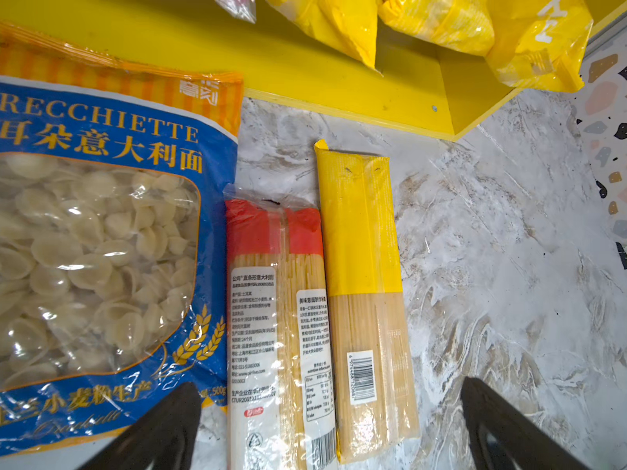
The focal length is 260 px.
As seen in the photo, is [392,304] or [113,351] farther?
[392,304]

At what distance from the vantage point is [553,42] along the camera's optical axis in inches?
6.61

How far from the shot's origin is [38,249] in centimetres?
16.6

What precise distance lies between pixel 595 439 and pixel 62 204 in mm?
631

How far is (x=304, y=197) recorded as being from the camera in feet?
0.91

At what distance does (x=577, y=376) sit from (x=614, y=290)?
0.21 meters

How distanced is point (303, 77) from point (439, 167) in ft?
0.69

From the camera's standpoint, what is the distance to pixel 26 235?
0.16 metres

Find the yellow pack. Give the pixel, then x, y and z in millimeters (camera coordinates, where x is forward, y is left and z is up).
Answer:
[361,243], at (251, -47, -9)

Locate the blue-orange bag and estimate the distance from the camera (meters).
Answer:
(83,243), 0.173 meters

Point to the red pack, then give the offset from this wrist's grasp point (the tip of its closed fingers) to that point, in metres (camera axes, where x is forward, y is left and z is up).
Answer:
(275, 284), offset (0.118, 0.035, 0.018)

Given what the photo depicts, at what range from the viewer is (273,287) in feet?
0.68

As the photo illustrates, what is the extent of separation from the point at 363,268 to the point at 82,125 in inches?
8.77

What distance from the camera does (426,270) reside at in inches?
11.94

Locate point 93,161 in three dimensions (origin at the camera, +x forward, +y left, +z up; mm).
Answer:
(178, 137, 42)

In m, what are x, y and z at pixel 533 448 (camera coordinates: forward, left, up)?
(0.056, -0.052, -0.047)

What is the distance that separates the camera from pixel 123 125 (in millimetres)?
188

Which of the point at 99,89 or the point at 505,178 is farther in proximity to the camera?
the point at 505,178

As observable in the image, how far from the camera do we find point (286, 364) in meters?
0.20

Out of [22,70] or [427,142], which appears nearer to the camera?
[22,70]
